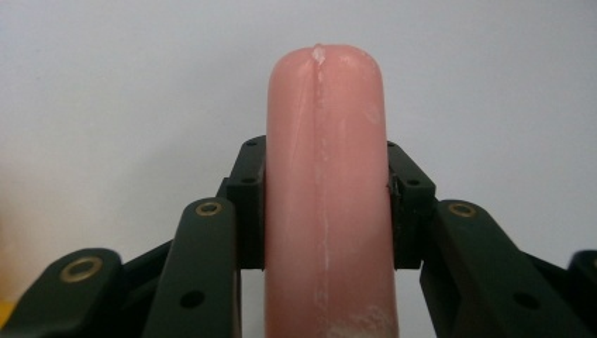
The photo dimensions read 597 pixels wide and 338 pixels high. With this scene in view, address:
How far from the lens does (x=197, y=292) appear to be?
53 mm

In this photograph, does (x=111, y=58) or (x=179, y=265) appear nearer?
(x=179, y=265)

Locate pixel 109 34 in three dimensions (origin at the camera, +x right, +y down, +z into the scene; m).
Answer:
(-0.130, -0.092, 0.207)

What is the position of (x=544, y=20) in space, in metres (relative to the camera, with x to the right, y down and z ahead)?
(0.179, -0.109, 0.221)

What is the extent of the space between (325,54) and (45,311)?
8.2 centimetres

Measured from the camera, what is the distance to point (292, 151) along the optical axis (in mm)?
82

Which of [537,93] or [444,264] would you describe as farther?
[537,93]

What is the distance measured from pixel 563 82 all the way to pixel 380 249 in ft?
0.719

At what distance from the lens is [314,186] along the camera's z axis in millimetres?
79

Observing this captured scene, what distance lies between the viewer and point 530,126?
0.637ft

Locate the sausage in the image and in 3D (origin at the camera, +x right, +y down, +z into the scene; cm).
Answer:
(324, 196), at (0.7, 0.7, 7.8)

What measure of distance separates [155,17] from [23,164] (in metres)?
0.125

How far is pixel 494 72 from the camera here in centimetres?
20.6

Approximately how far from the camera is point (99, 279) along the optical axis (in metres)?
0.056

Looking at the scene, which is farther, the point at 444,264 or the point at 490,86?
the point at 490,86

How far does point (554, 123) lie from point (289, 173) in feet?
0.672

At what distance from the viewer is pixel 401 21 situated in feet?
0.713

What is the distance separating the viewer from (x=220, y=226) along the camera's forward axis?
70 mm
